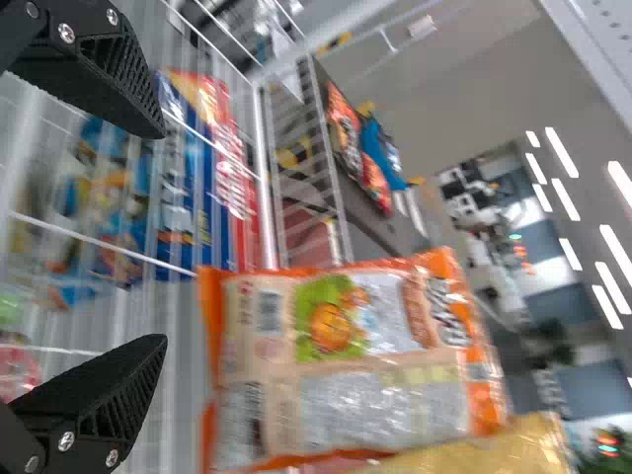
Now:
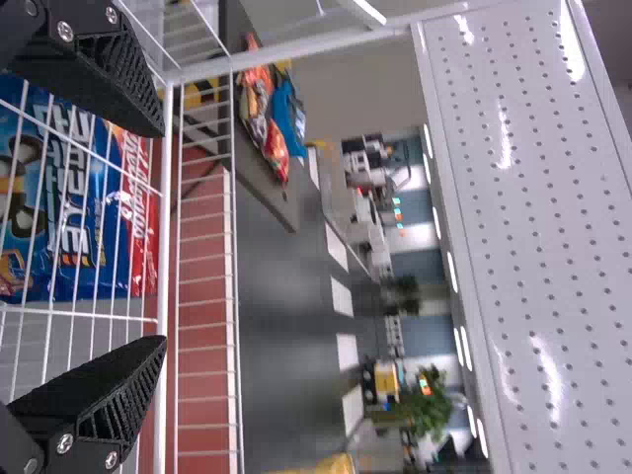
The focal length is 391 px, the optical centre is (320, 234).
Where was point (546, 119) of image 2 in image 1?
out of view
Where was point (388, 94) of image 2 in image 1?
[480, 111]
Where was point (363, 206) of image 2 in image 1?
[479, 249]
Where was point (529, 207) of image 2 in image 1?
out of view
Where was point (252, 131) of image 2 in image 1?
[345, 163]
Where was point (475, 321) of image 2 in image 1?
out of view
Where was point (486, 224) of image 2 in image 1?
out of view
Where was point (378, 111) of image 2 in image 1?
[473, 131]
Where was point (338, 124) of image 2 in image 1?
[433, 156]
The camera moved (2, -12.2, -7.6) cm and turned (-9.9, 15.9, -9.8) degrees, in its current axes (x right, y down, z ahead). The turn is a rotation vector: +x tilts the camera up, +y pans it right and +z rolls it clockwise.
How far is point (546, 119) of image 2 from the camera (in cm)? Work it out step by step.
In image 1: out of view, so can't triangulate
Estimated depth: about 41.6 cm
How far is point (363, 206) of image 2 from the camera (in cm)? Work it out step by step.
In image 1: (479, 249)
Lens distortion: small
With the camera's turn undone = (479, 249) rotated by (9.9, -15.9, 9.8) degrees = (364, 199)
Parallax in y = 199 - 206 = -7 px, too small to triangulate
Estimated depth: about 734.2 cm
